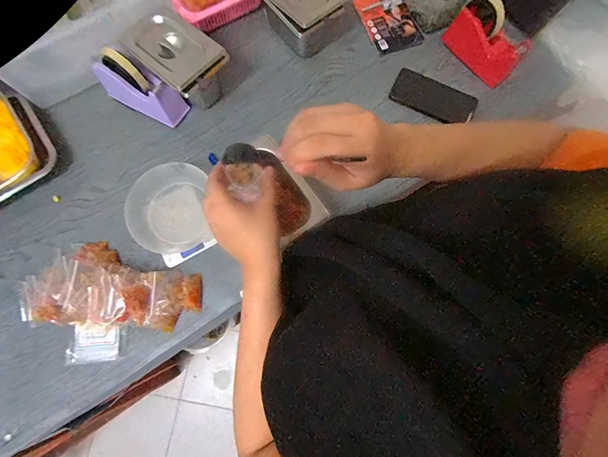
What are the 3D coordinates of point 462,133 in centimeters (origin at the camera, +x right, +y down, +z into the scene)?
(16.0, -9.5, 30.8)

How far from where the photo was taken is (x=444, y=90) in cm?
62.4

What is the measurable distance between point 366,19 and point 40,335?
2.908 feet

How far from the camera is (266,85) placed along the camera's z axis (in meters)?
0.642

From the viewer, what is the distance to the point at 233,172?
0.351m

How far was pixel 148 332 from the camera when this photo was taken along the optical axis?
1.721 feet

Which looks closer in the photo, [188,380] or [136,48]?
[136,48]

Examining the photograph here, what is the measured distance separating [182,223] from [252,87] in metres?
0.320

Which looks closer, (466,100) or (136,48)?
(136,48)

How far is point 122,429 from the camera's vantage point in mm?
1188

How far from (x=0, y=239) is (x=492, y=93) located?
1003mm

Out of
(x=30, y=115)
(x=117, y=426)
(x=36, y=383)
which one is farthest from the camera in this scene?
(x=117, y=426)

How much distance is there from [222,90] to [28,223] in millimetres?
447

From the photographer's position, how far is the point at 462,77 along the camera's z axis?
64.4cm

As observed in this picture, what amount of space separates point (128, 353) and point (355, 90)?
2.137ft

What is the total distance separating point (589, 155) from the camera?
265 mm

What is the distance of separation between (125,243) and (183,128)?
0.251m

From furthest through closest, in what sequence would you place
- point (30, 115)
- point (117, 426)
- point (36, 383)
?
point (117, 426) > point (30, 115) > point (36, 383)

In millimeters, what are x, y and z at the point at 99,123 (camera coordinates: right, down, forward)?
(-411, -210, 611)

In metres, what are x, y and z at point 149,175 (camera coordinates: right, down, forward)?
(-0.267, -0.092, 0.528)

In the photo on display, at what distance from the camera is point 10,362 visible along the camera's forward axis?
520 mm

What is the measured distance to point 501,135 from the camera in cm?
30.9

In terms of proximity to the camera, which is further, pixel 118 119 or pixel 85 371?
pixel 118 119
